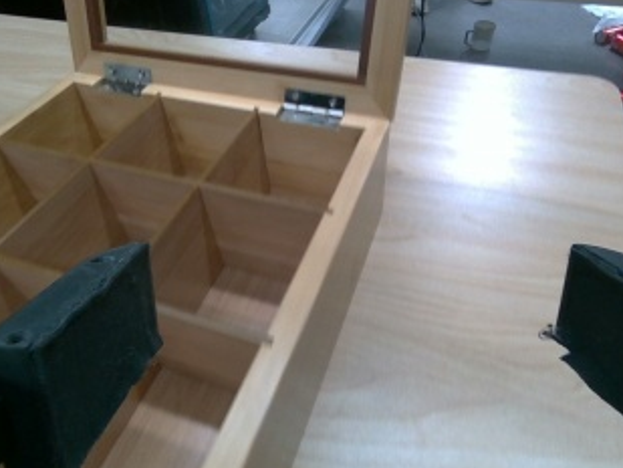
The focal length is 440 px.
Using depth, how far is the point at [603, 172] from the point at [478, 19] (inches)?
~81 in

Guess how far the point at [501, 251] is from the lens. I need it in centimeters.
~28 cm

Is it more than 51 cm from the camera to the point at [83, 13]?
No

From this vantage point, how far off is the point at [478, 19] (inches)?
~81 in

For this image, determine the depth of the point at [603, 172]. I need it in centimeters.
~32 cm

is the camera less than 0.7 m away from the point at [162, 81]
Yes

